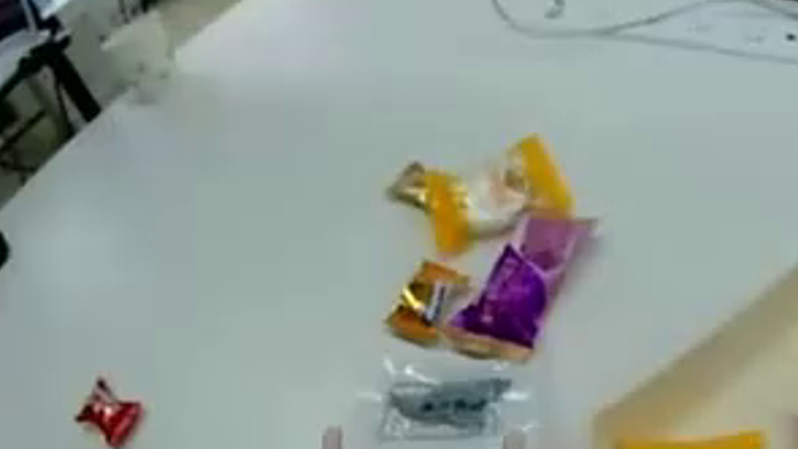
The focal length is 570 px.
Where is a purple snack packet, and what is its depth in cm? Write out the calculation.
Location: (501, 320)
Edges: (483, 352), (552, 217)
Size in pixels = √((552 - 483)² + (352 - 217)²) = 152 px
Real size ≈ 7.0 cm
Distance from the camera = focal length × real size / size in pixels = 570 × 7.0 / 152 = 26.2 cm
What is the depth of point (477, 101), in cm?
38.9
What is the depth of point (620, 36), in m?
0.402
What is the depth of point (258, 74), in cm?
53.3
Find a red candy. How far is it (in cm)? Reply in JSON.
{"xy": [117, 415], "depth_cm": 26.4}
